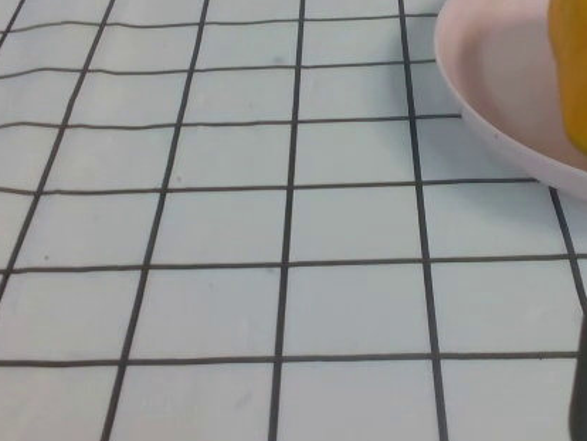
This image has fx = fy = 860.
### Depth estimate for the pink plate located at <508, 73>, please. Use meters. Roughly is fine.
0.37 m

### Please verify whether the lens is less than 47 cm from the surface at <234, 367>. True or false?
true

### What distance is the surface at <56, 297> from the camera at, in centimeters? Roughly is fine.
30 cm

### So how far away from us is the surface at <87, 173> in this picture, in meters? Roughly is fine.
0.35 m

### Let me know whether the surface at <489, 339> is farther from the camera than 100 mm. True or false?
true

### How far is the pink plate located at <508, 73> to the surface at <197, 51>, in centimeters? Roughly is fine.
14 cm

